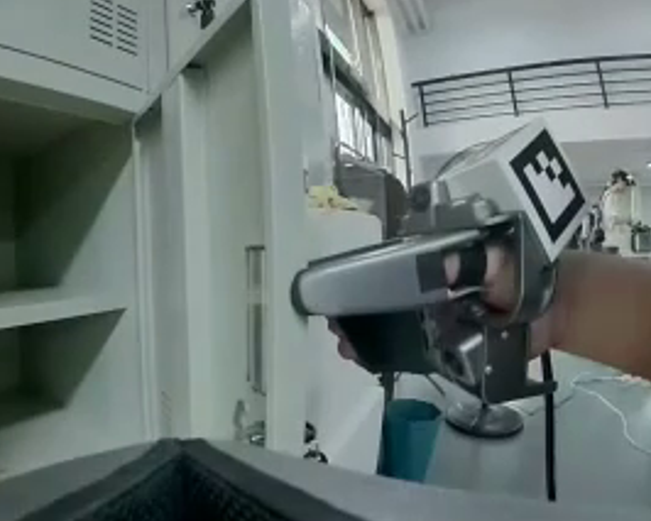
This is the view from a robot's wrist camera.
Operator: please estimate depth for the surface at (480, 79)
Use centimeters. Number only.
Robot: 569.7
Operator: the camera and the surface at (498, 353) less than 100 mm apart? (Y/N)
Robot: N
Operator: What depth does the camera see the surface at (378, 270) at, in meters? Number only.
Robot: 0.198
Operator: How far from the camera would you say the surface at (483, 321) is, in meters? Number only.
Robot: 0.232
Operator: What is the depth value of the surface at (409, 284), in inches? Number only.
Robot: 7.8
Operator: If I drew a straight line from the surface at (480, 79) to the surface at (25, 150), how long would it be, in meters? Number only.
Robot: 6.551
